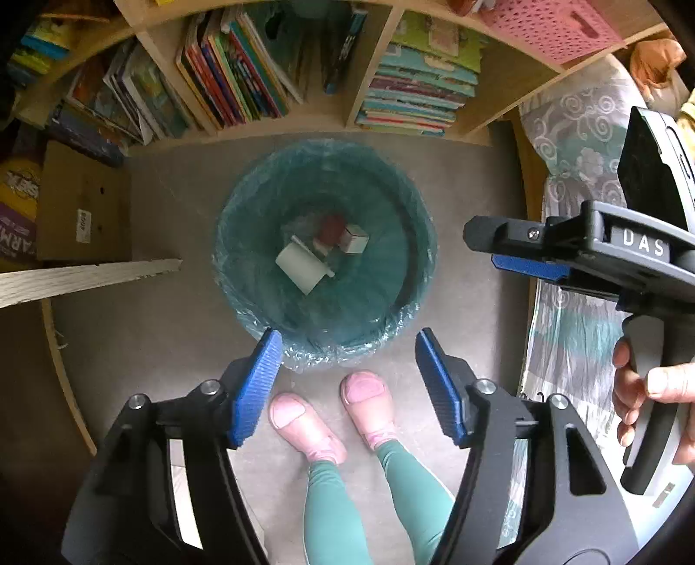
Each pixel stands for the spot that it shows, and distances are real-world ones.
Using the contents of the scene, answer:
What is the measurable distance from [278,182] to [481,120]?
1.540ft

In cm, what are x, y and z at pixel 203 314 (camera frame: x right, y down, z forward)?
(-30.4, 8.5, 50.3)

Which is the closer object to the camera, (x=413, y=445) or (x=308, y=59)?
(x=308, y=59)

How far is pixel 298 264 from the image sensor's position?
47.2 cm

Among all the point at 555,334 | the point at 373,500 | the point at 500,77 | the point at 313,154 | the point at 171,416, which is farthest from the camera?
the point at 373,500

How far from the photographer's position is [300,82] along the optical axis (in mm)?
459

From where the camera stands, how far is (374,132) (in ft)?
1.784

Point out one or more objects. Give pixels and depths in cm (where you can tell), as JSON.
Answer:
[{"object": "patterned bedcover", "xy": [582, 144]}, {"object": "small white box", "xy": [354, 239], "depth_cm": 44.9}, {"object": "cardboard box", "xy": [83, 209]}, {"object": "teal plastic liner", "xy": [243, 209], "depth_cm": 27.5}, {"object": "white roll", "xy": [300, 265], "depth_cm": 47.3}]

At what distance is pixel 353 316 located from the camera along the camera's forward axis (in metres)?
0.371

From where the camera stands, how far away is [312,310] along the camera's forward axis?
42.6 centimetres

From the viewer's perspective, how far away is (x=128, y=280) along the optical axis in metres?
0.295

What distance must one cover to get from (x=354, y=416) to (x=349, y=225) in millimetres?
415

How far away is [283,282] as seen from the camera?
1.544ft

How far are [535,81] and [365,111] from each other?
33.9cm

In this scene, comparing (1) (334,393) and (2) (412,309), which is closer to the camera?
(2) (412,309)

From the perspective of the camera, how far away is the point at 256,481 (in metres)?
0.542

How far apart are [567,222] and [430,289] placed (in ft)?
1.723

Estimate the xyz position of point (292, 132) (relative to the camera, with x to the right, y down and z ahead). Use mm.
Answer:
(-117, -301, 507)
